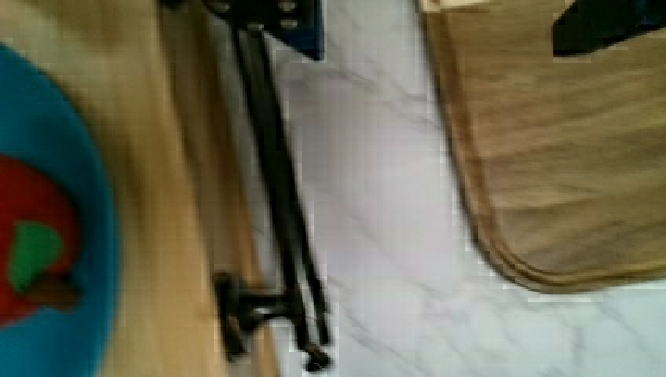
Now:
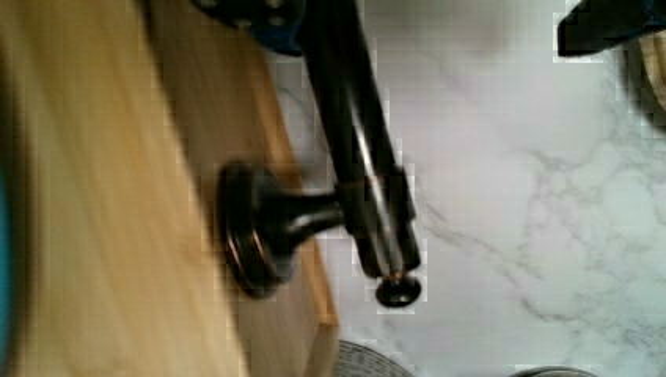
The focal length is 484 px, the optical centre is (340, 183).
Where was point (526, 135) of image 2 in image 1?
[417, 273]
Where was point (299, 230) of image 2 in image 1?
[258, 318]
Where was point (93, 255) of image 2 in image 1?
[149, 313]
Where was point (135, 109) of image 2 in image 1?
[188, 236]
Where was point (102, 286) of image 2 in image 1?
[151, 331]
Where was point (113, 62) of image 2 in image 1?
[181, 213]
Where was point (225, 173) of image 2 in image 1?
[223, 277]
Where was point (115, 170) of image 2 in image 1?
[171, 266]
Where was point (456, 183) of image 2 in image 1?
[372, 303]
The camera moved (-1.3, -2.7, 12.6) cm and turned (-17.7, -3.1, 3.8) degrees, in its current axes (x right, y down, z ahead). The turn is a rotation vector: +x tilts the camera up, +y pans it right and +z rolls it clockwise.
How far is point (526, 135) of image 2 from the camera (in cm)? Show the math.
Same point in image 1: (417, 273)
Lens distortion: small
Without the rotation = (417, 273) rotated by (17.7, 3.1, -3.8) degrees = (444, 116)
Parallax in x = 444 - 526 = -82 px
Pixels from centre = 444 - 340 = 104 px
Depth = (focal length · move right - pixels from centre · move ahead) / parallax = (484 · (-1.3) - 104 · 12.6) / (-82) = (-629.2 - 1310.4) / (-82) = -1939.6 / (-82) = 23.7 cm
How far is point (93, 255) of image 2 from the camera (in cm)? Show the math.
Same point in image 1: (149, 313)
Lens distortion: small
Without the rotation = (149, 313) rotated by (17.7, 3.1, -3.8) degrees = (189, 170)
Parallax in x = 189 - 93 = 96 px
Pixels from centre = 189 - 340 = -151 px
Depth = (focal length · move right - pixels from centre · move ahead) / parallax = (484 · (-1.3) - (-151) · 12.6) / 96 = (-629.2 - (-1902.6)) / 96 = 1273.4 / 96 = 13.3 cm
